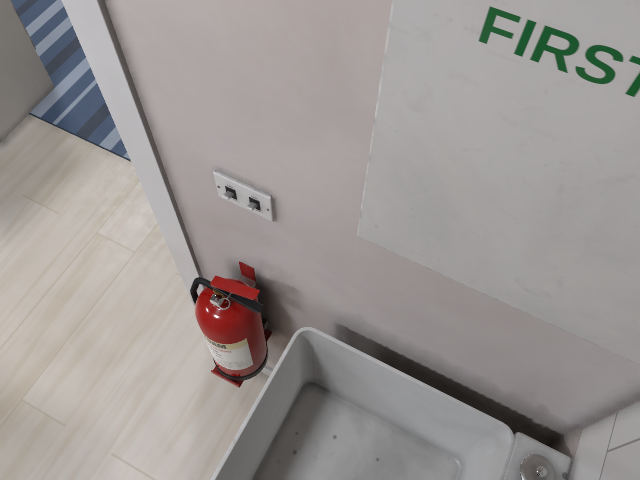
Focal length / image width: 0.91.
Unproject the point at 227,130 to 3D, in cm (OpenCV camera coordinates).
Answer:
(-14.6, -17.2, 91.8)

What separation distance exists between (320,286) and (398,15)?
0.873 meters

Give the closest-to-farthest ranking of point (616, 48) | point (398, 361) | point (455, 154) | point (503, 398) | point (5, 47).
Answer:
1. point (616, 48)
2. point (455, 154)
3. point (503, 398)
4. point (398, 361)
5. point (5, 47)

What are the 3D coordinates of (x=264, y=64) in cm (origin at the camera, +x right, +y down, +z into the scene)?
(-7.1, -22.5, 74.9)

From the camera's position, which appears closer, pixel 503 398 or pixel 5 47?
pixel 503 398

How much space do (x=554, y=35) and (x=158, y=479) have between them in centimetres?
189.9

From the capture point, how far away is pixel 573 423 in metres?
1.174

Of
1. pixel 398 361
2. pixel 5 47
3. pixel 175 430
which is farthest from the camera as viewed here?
pixel 5 47

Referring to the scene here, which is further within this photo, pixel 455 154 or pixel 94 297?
pixel 94 297

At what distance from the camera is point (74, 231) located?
2.335 metres

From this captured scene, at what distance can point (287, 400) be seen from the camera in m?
1.403

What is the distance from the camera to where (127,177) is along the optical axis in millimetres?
2468

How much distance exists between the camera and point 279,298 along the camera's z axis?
1.415 m

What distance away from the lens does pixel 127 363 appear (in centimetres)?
207.5

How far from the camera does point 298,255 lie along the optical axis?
1.164 metres

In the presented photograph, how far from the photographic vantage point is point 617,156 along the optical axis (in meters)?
0.408

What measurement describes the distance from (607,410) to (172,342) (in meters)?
1.497

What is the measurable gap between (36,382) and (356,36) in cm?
188.0

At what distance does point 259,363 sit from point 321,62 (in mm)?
1033

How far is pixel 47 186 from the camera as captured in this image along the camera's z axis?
7.998 feet

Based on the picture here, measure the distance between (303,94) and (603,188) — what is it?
1.396 ft

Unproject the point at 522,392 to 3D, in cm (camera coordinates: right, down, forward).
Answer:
(40.8, 30.7, 117.3)

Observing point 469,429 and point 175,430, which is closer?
point 469,429
